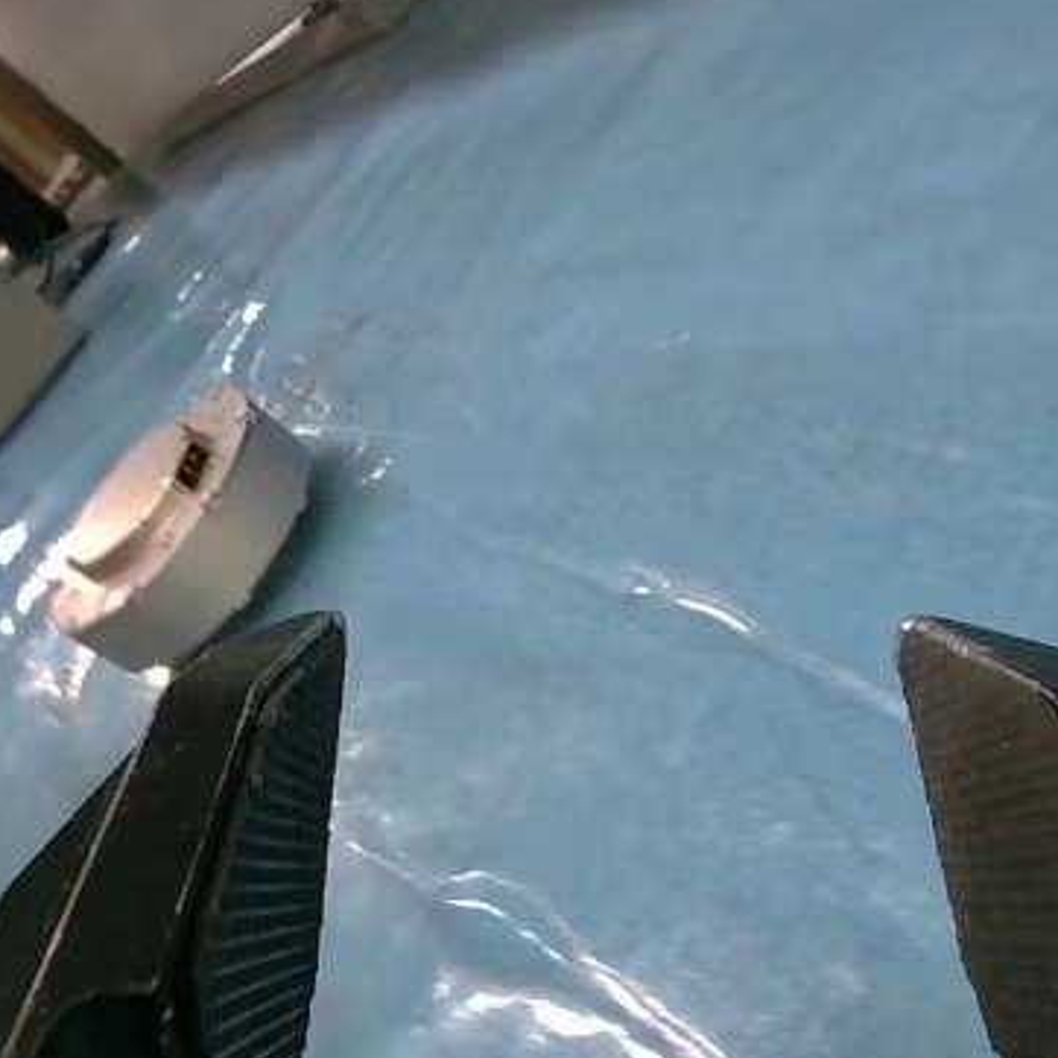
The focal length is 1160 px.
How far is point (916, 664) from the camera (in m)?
0.11
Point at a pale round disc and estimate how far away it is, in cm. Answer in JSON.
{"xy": [182, 527], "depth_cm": 32.7}
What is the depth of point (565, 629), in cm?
23.4
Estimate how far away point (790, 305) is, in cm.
25.0
